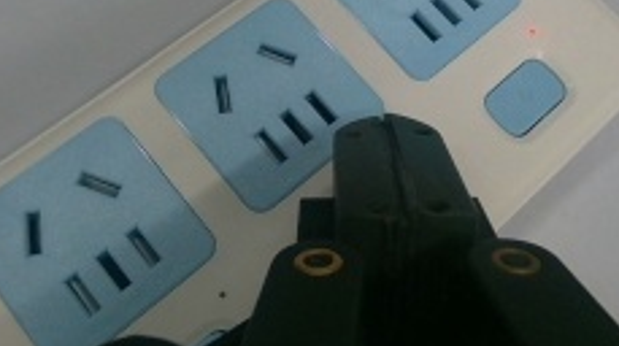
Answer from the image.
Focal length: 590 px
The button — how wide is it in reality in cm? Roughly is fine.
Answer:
1 centimetre
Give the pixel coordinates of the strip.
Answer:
(93,212)
